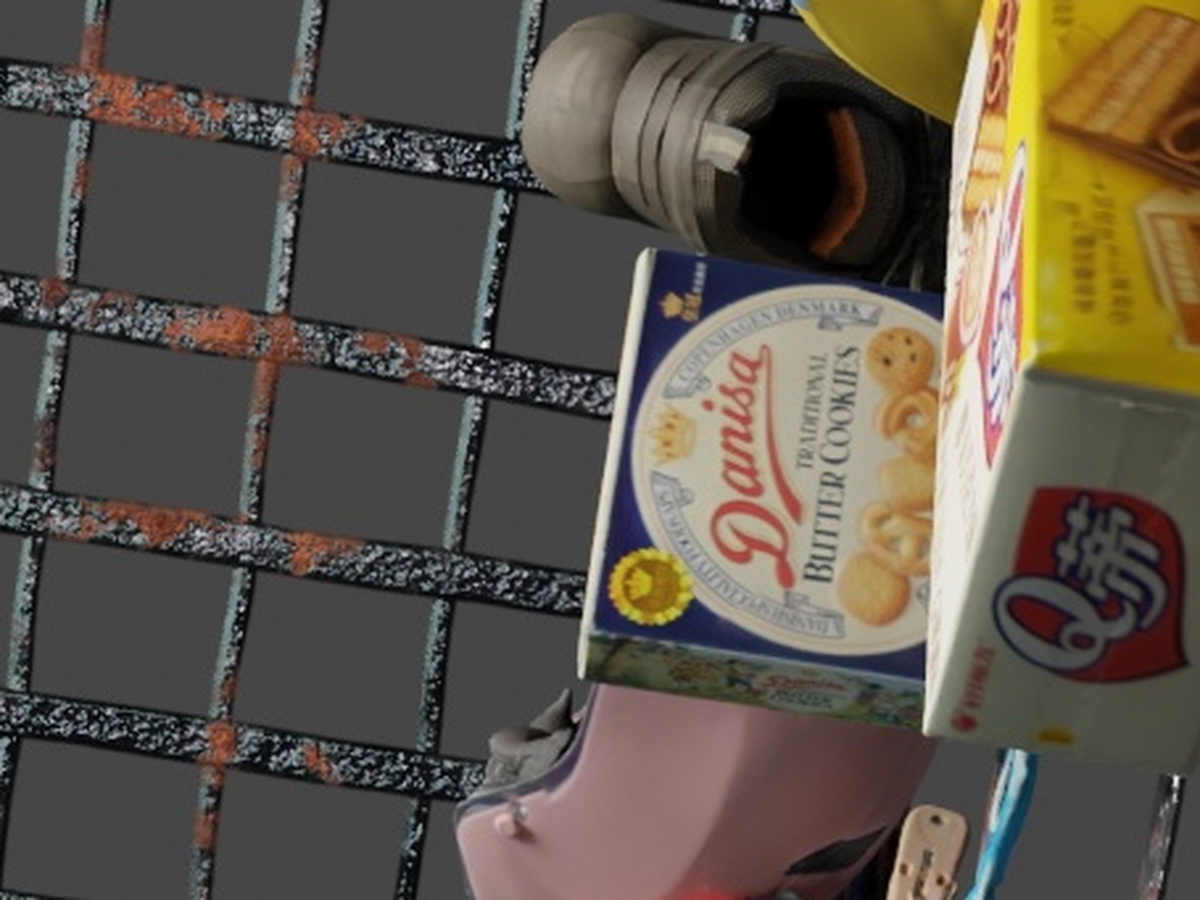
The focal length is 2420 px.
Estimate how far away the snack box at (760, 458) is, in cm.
80.2
